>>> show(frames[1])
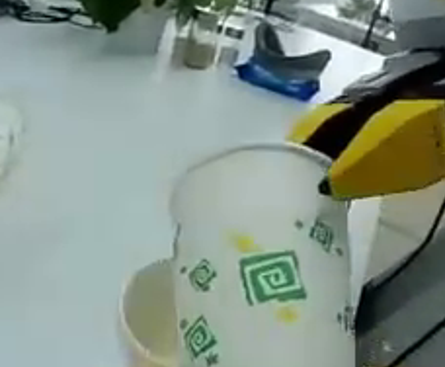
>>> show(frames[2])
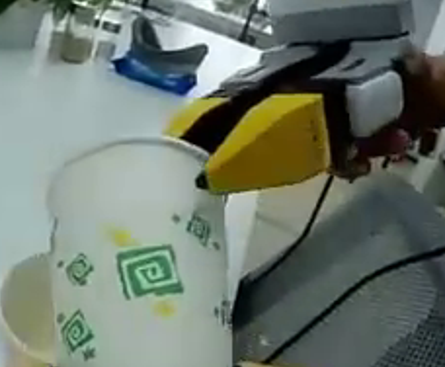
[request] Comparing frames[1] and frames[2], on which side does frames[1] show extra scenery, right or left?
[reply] left
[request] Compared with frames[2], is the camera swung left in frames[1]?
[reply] yes
